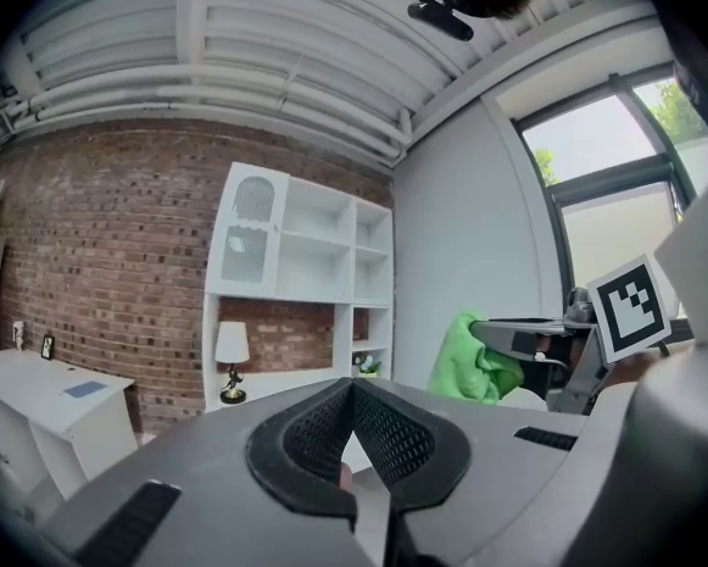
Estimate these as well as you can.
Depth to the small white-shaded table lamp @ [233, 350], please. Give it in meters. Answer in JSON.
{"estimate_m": 0.703}

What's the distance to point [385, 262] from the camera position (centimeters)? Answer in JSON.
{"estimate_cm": 122.1}

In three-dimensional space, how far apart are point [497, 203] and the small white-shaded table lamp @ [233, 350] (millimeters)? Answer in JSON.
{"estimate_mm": 1654}

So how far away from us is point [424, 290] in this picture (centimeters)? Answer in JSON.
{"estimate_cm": 137.1}

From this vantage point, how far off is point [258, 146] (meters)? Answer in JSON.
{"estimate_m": 1.098}

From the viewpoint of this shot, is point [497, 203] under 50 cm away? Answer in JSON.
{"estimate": false}

